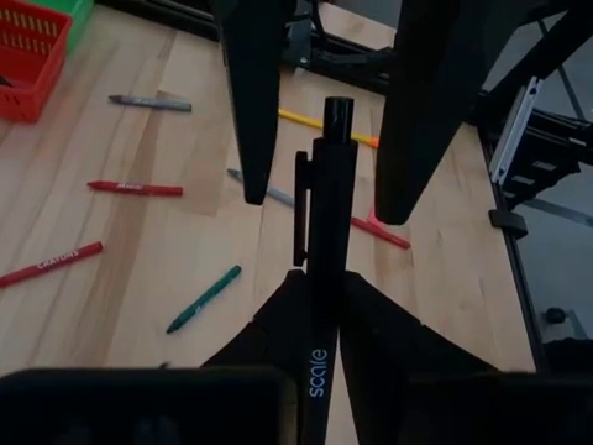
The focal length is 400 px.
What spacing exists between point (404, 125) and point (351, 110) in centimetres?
1.4

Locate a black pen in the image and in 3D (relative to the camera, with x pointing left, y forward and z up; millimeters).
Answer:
(320, 211), at (-6, 94, 2)

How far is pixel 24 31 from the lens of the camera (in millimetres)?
405

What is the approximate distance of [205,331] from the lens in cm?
35.0

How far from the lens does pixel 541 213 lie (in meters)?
1.999

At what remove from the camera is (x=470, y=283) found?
1.580 ft

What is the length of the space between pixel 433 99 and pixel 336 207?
3.1 cm

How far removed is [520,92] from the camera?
1.883 feet

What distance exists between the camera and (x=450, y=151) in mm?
594

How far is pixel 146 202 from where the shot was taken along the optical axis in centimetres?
39.0

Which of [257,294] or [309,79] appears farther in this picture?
[309,79]

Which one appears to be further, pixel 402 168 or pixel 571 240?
pixel 571 240

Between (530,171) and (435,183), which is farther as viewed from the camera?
(530,171)

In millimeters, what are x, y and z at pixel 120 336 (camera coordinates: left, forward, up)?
(145, 325, -94)

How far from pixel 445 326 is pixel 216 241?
0.265 metres

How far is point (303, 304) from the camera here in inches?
3.30

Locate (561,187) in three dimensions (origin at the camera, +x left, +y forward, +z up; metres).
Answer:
(-1.446, 2.179, 0.192)

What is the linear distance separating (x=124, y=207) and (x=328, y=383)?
0.327 metres
